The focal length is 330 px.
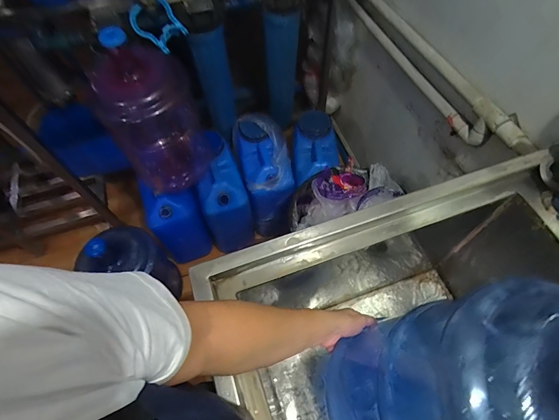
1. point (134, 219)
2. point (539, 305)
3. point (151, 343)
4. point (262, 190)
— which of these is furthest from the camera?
point (134, 219)

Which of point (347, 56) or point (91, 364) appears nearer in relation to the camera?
point (91, 364)

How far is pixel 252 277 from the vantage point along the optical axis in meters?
0.506

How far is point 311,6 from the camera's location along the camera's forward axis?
1.237 meters

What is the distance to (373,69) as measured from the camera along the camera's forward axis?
4.459 ft

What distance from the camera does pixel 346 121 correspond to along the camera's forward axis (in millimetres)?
1729

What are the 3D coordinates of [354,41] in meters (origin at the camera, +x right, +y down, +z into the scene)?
(0.298, -0.673, 1.315)

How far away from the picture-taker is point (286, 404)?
761 millimetres

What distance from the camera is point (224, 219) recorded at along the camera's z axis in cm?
122.7

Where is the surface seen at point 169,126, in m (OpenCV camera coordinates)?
(-0.414, -0.313, 1.235)

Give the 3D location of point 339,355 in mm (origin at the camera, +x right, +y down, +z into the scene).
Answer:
(105, 254, 574)

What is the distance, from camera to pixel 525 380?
0.272 meters

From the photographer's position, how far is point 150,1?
0.863 meters

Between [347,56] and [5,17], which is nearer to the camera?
[5,17]

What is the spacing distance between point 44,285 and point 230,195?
0.937 metres

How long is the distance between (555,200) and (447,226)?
272mm

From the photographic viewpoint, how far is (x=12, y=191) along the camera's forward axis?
57.59 inches

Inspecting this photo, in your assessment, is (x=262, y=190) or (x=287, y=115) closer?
(x=262, y=190)

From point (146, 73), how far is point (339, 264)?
72.5cm

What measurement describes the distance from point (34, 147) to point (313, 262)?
1.044 metres

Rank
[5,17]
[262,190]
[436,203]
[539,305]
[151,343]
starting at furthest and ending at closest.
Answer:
[262,190], [5,17], [436,203], [539,305], [151,343]

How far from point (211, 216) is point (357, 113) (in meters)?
0.931

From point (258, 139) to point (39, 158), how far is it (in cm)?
74.5
